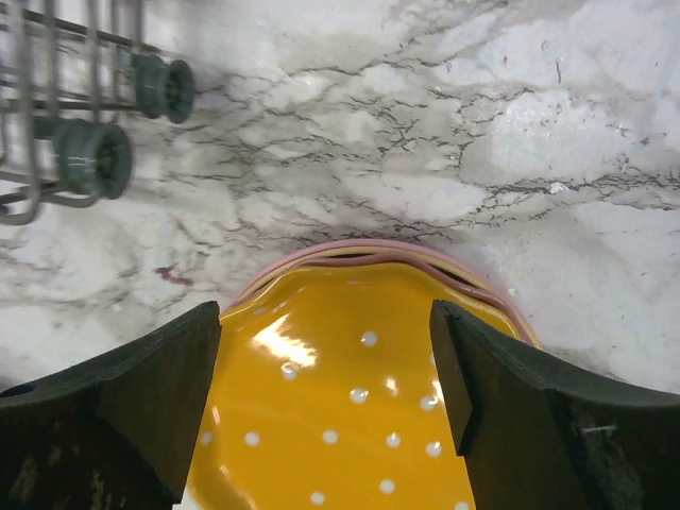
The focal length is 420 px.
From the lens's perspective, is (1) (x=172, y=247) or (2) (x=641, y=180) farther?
(1) (x=172, y=247)

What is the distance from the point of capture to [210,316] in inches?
5.50

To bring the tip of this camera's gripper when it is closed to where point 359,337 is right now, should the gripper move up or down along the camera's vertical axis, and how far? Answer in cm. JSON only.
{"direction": "down", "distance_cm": 2.1}

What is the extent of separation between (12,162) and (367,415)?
10.32 inches

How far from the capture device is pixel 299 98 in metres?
0.22

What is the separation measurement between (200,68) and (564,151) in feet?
0.65

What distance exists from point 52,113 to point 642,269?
287 mm

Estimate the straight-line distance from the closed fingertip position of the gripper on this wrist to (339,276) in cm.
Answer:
5.0

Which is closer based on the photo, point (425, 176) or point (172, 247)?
point (425, 176)

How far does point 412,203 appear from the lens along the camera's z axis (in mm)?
230

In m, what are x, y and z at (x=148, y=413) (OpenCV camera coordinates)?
(-0.045, 0.036, 0.095)

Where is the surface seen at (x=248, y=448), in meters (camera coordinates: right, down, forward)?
(-0.054, 0.107, 0.233)

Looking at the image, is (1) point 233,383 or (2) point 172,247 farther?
(2) point 172,247

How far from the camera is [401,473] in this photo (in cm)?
22.5

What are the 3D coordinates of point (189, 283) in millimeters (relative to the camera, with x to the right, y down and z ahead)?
(-98, 16, 264)

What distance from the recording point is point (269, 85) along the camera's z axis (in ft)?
0.72

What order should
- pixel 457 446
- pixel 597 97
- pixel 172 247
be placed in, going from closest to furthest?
pixel 457 446 → pixel 597 97 → pixel 172 247

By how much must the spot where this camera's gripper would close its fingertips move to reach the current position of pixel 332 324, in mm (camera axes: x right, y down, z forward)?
(0, 14, 61)

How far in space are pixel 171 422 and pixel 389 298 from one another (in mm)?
118

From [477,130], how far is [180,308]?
8.24 inches

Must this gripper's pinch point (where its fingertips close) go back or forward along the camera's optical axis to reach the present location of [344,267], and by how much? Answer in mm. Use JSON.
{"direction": "forward", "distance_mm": 46}

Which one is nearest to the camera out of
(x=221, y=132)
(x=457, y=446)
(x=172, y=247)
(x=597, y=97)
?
(x=457, y=446)

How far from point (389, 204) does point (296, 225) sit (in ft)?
0.18

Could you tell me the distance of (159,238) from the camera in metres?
0.26

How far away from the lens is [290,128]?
0.23m

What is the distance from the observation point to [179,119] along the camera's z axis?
0.661ft

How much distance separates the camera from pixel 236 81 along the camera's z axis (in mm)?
222
